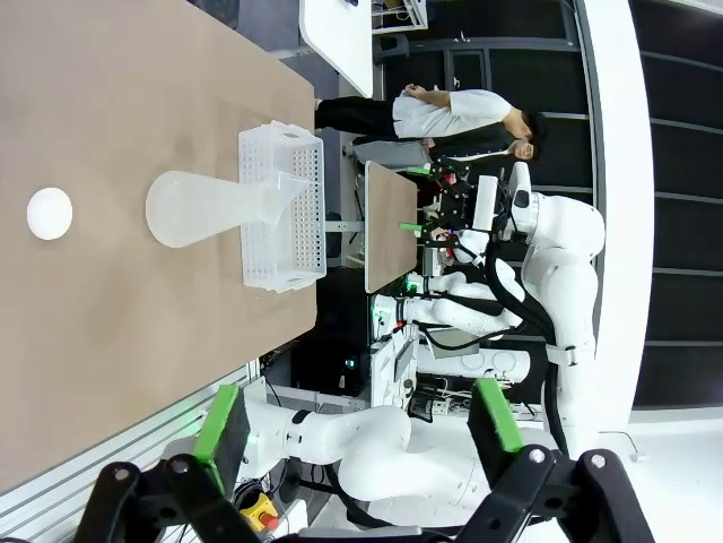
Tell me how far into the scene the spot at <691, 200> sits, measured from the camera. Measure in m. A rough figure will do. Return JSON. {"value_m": 3.8}
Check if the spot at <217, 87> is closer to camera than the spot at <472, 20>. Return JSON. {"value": true}
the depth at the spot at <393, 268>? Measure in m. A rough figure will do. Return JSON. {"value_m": 2.3}
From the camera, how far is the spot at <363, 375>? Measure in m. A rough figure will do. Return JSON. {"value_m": 2.9}
